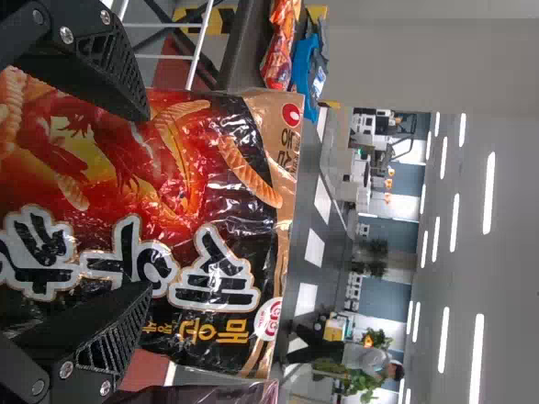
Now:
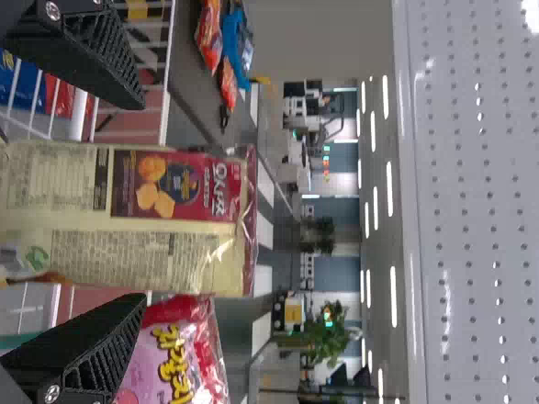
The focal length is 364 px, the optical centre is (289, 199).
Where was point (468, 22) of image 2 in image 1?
out of view
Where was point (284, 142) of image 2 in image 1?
[347, 162]
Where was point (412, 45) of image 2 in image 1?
out of view
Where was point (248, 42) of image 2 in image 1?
[321, 70]
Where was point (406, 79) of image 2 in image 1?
out of view
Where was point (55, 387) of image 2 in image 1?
on the gripper
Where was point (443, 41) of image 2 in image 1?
out of view
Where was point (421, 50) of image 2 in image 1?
out of view
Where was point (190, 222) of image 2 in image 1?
out of view
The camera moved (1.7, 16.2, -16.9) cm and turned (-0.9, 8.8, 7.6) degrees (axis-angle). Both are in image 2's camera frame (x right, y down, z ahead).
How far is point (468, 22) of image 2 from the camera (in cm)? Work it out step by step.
In image 1: out of view, so can't triangulate
Depth by eye ≈ 37.1 cm
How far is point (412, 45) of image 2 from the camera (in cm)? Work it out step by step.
In image 1: out of view, so can't triangulate
Depth by eye ≈ 37.0 cm
